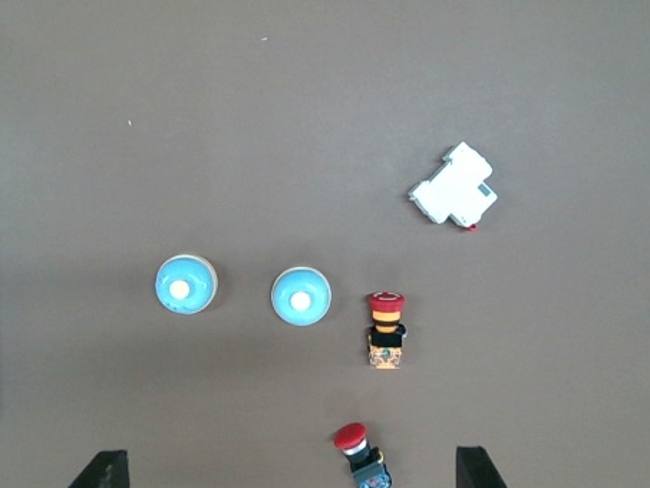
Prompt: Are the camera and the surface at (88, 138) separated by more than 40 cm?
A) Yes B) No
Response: A

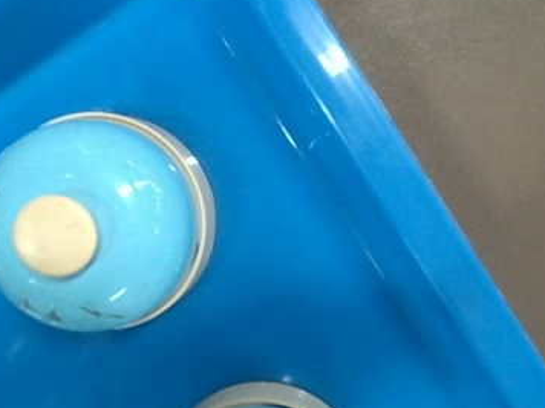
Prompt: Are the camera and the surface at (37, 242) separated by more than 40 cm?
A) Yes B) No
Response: B

